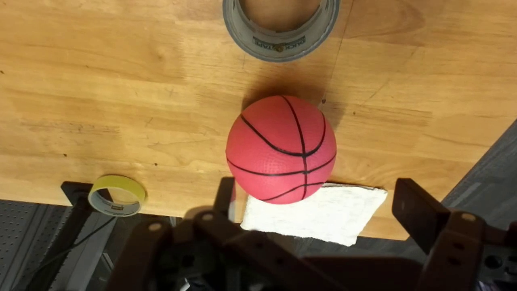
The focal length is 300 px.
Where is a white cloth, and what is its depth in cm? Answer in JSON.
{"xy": [329, 217], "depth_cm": 50.9}
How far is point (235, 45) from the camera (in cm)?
30.9
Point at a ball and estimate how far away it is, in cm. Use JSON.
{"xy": [280, 144], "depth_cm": 27.2}
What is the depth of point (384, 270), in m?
0.090
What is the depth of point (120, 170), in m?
0.471
